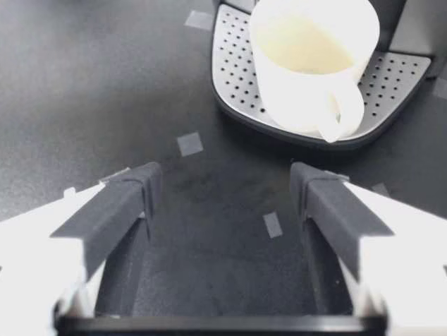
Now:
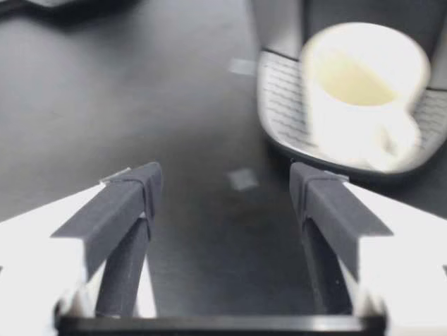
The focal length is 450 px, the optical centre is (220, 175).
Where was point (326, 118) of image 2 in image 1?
[273, 84]
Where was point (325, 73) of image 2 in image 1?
[276, 33]
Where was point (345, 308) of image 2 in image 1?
on the gripper
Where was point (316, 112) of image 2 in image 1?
[263, 77]
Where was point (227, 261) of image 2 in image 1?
[171, 231]
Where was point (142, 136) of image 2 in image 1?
[87, 95]
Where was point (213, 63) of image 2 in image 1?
[166, 15]
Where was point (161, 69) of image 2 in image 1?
[110, 20]
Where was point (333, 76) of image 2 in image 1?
[286, 36]
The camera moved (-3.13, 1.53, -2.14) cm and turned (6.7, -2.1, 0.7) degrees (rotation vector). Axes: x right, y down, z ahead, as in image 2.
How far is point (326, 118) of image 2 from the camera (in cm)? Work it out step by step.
Match in image 1: (273, 84)
Lens distortion: small
Without the rotation = (273, 84) rotated by (-6.7, 2.1, -0.7) degrees = (288, 137)
Shift in x = 288 - 326 = -38 px
Pixels from centre = 288 - 220 = 68 px
Depth = (focal length * move right - pixels from centre * move ahead) / shift = (450 * (-3.13) - 68 * (-2.14)) / (-38) = (-1408.5 - (-145.52)) / (-38) = -1262.98 / (-38) = 33.2 cm
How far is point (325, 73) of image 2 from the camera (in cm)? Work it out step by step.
Match in image 1: (276, 33)
Lens distortion: small
Without the rotation = (276, 33) rotated by (-6.7, 2.1, -0.7) degrees = (290, 88)
Shift in x = 290 - 325 = -35 px
Pixels from centre = 290 - 220 = 70 px
Depth = (focal length * move right - pixels from centre * move ahead) / shift = (450 * (-3.13) - 70 * (-2.14)) / (-35) = (-1408.5 - (-149.8)) / (-35) = -1258.7 / (-35) = 36.0 cm
